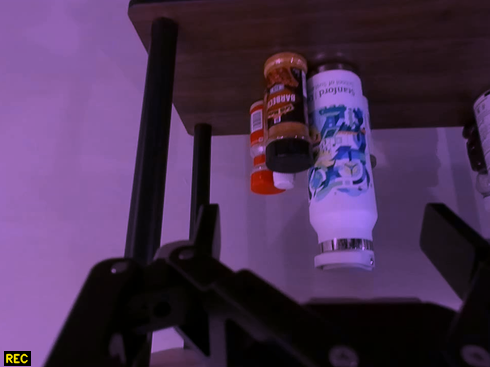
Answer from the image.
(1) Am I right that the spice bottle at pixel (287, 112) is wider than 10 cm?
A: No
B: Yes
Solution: A
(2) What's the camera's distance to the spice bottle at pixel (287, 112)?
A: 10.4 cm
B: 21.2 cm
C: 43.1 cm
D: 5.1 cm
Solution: C
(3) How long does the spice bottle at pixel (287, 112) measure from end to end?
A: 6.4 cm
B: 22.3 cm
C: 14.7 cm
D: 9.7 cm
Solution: C
